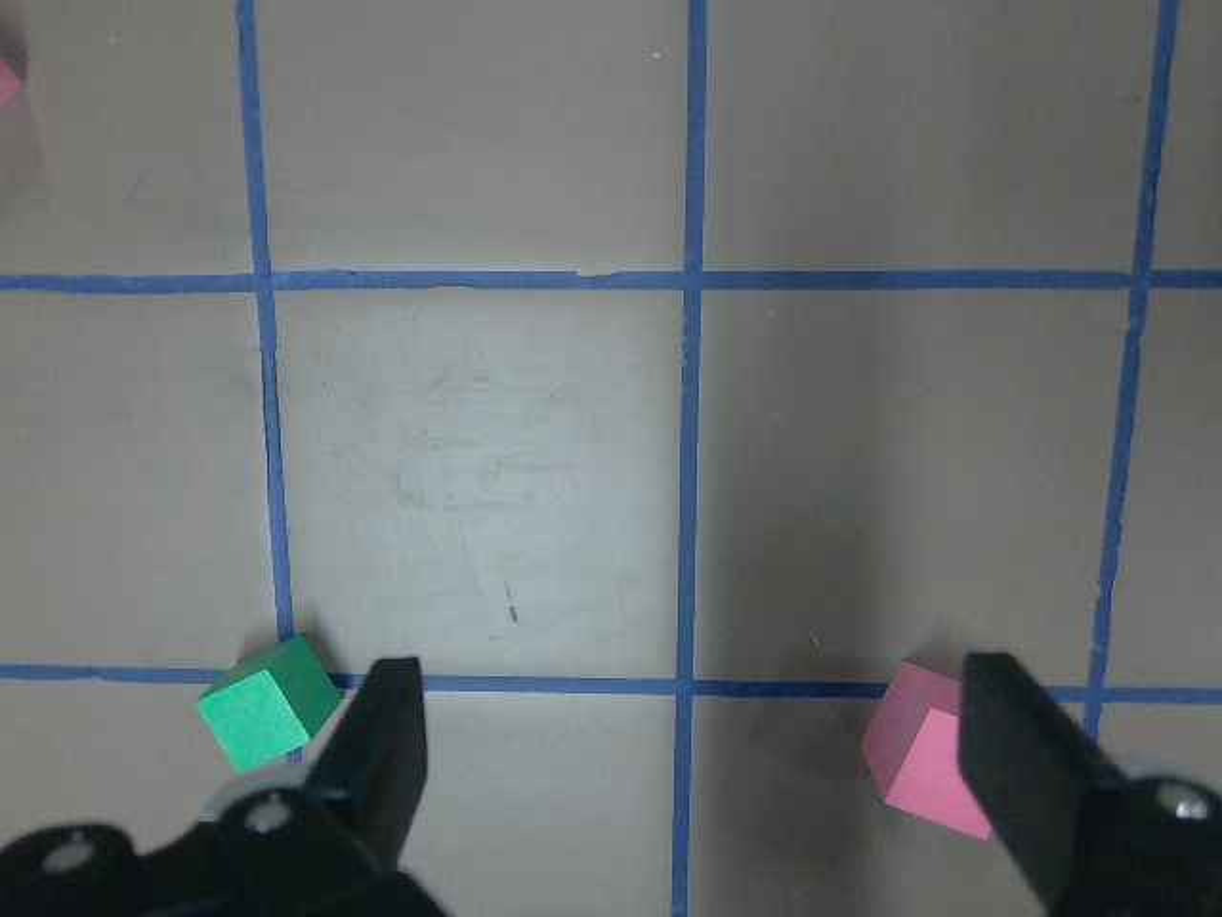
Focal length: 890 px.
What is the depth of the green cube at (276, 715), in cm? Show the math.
Real size ≈ 5.6 cm
Edge pixels: (246, 662), (295, 748)
Size in pixels = √((295 - 246)² + (748 - 662)²) = 99 px
Depth = focal length × real size / size in pixels = 890 × 5.6 / 99 = 50.3 cm
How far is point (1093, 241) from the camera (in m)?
0.478
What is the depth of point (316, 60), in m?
0.477
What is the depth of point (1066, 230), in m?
0.477
